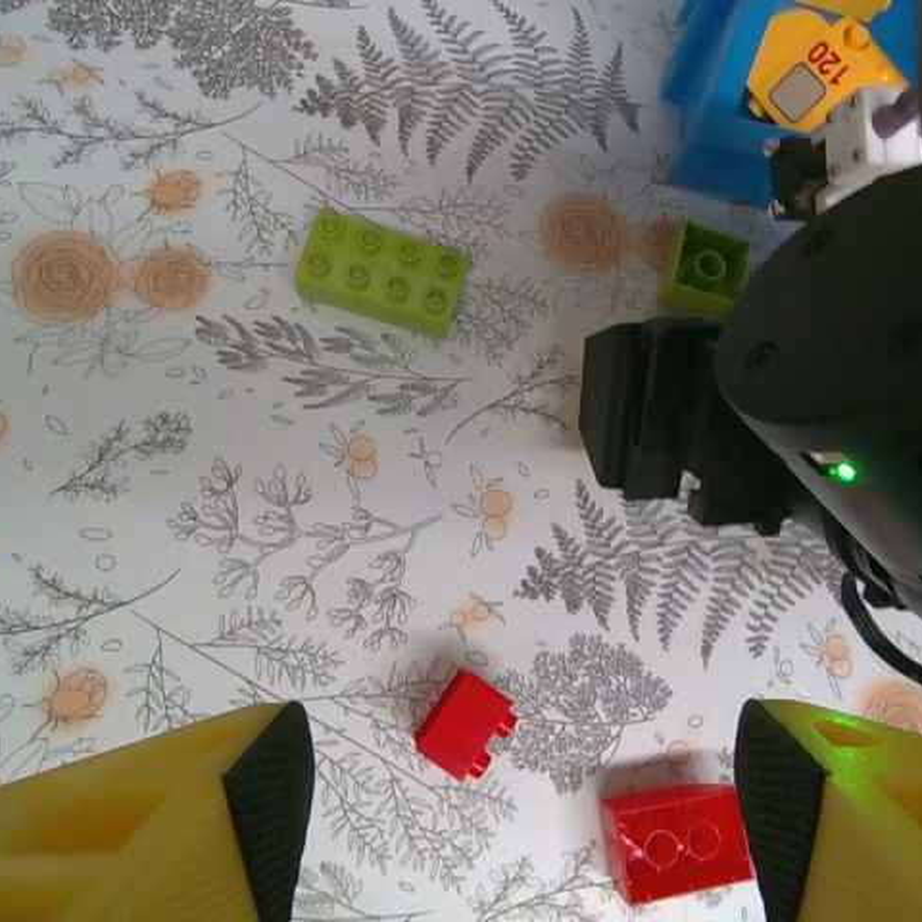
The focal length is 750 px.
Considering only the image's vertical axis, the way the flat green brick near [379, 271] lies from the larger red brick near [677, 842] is up.
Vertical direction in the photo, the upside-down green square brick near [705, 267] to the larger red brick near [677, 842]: down.
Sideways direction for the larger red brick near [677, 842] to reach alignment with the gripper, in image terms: left.
